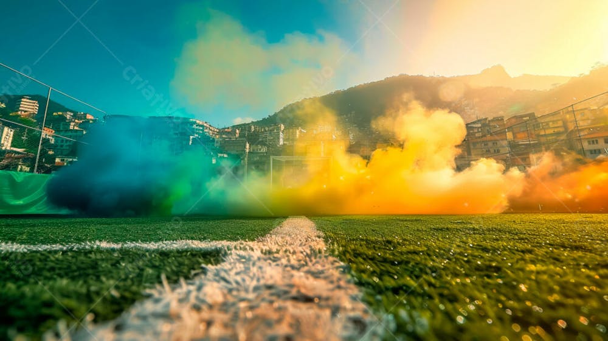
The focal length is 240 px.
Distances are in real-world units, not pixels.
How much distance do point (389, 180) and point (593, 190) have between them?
891cm

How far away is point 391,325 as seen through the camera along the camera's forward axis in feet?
2.36

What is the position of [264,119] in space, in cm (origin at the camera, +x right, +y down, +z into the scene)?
(-817, -1041, 4891)

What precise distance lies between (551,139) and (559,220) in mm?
18194

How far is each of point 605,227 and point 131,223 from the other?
8.58 m

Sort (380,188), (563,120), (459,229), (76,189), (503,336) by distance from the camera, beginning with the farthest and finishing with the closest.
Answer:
(563,120)
(380,188)
(76,189)
(459,229)
(503,336)

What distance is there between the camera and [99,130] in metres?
11.8

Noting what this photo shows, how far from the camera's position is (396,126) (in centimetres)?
2586

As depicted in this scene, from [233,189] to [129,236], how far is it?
11128mm

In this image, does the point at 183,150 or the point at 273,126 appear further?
the point at 273,126

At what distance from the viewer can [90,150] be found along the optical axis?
11.3 m

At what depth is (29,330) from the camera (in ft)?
2.03

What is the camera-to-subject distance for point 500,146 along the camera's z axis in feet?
80.4

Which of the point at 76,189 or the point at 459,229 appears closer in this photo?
the point at 459,229

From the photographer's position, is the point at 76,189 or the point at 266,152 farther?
the point at 266,152

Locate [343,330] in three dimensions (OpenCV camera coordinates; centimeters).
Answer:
(11, 43, 65)

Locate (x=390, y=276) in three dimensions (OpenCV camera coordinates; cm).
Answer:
(45, 56, 126)

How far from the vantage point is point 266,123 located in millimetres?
45406

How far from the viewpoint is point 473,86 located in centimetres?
7050

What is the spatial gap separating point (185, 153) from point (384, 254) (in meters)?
13.3

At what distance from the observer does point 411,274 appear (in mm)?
1285

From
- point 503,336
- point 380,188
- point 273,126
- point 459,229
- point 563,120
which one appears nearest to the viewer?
point 503,336

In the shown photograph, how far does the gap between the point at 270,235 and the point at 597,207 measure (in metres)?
15.6
